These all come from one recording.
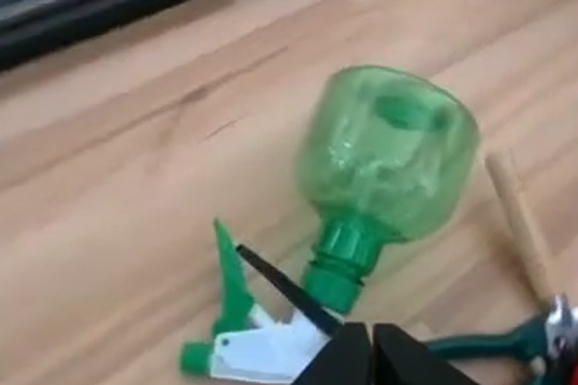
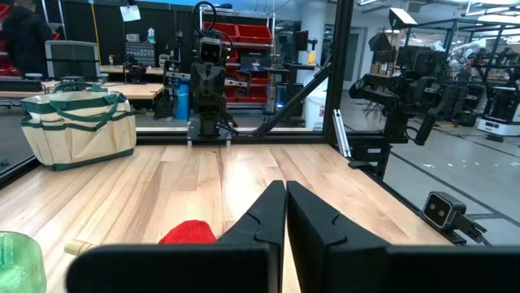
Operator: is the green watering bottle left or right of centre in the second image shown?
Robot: left
